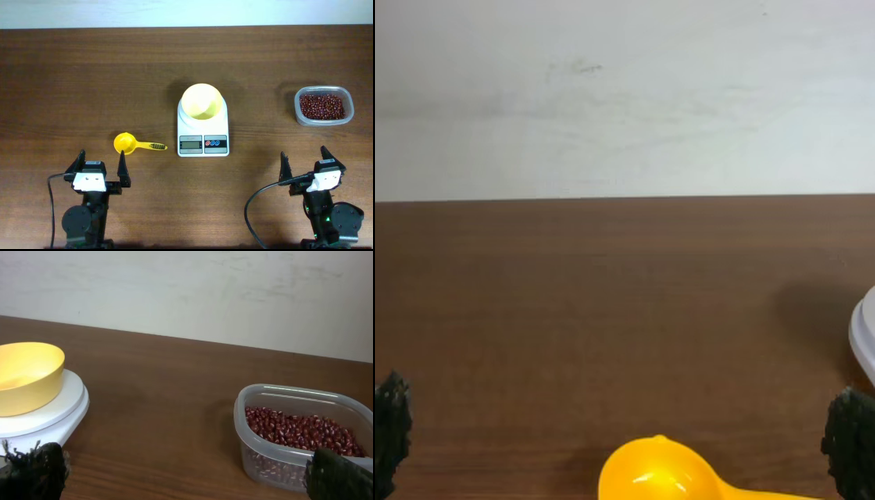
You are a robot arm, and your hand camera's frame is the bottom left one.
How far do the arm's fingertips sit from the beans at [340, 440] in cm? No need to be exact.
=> 27
